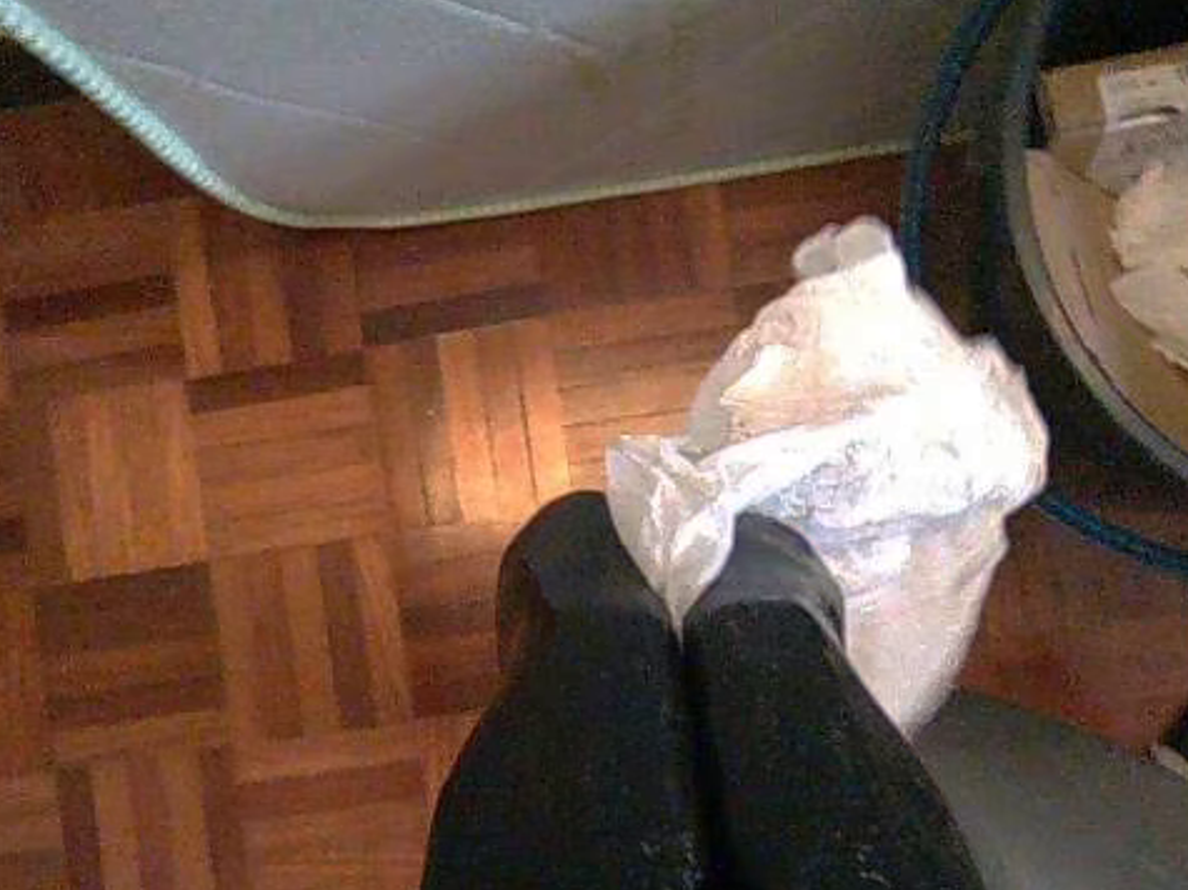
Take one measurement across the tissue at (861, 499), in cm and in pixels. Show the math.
Physical size ≈ 4.4 cm
Endpoints: (715, 363), (980, 610)
Size in pixels = √((980 - 715)² + (610 - 363)²) = 362 px
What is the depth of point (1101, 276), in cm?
47.0
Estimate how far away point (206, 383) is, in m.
0.672
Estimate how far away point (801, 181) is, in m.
0.643
